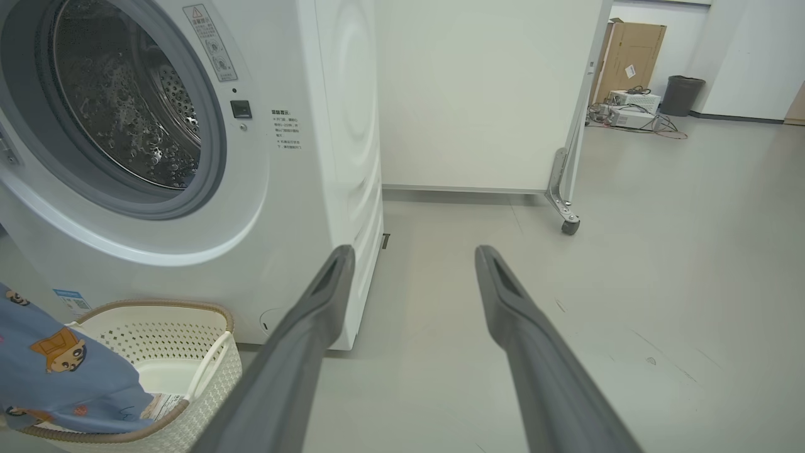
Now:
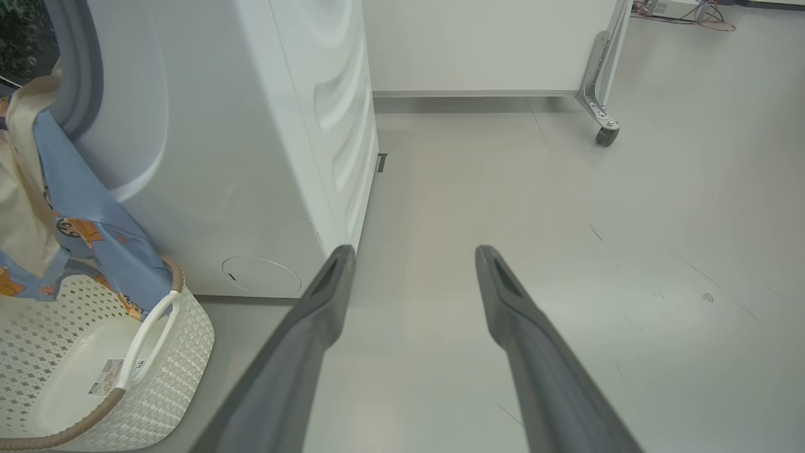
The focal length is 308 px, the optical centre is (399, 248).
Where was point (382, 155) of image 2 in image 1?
[386, 234]
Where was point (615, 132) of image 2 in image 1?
[576, 224]
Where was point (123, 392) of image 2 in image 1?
[186, 404]
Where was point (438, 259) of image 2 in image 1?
[429, 321]
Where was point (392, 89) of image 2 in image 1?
[397, 183]
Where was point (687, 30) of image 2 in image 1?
[645, 139]
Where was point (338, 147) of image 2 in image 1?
[357, 231]
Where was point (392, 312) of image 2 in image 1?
[390, 362]
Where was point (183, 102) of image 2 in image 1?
[270, 204]
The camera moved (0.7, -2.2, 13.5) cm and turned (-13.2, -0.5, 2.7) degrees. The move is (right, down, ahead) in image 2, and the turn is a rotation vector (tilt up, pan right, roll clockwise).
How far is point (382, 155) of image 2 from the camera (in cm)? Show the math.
Same point in image 1: (386, 234)
Lens distortion: small
With the camera's turn undone = (386, 234) rotated by (13.2, 0.5, -2.7) degrees = (386, 161)
Disparity in y = 161 - 155 = 6 px, too small to triangulate
Depth ≈ 80.6 cm
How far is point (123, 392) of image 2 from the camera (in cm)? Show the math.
Same point in image 1: (186, 404)
Lens distortion: too large to triangulate
Depth ≈ 28.5 cm
